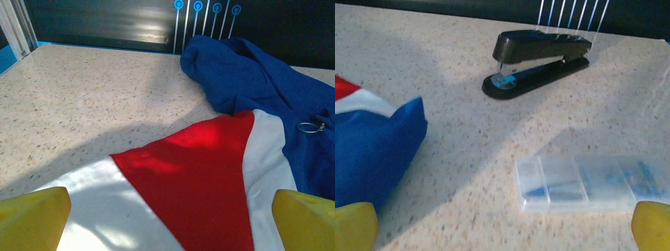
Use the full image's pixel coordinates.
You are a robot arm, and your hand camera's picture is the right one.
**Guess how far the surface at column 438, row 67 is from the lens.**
The depth is 0.306 metres.

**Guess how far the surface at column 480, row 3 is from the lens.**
The depth is 0.444 metres.

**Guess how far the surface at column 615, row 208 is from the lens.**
The depth is 0.178 metres.

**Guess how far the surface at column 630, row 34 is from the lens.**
The depth is 0.467 metres.

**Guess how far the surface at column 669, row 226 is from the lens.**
The depth is 0.075 metres.

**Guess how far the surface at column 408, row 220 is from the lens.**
The depth is 0.167 metres.

